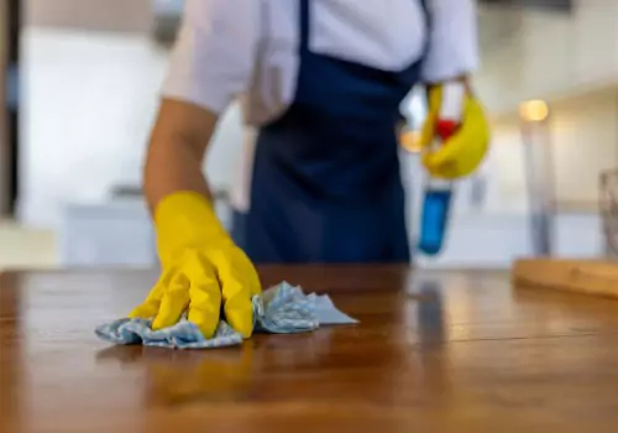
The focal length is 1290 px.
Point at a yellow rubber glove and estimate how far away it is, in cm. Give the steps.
Location: (199, 270)
Edges: (174, 193), (215, 329)
Size in pixels = √((215 − 174)² + (329 − 193)²) = 142 px
True size ≈ 15.4 cm
Distance = focal length × true size / size in pixels = 1290 × 15.4 / 142 = 139.9 cm
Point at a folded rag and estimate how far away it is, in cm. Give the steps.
Location: (266, 319)
Edges: (100, 337), (350, 317)
Size in pixels = √((350 − 100)² + (337 − 317)²) = 251 px
True size ≈ 26.8 cm
Distance = focal length × true size / size in pixels = 1290 × 26.8 / 251 = 137.7 cm
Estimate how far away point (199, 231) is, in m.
1.572
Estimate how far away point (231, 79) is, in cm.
197.5
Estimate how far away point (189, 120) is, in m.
1.895
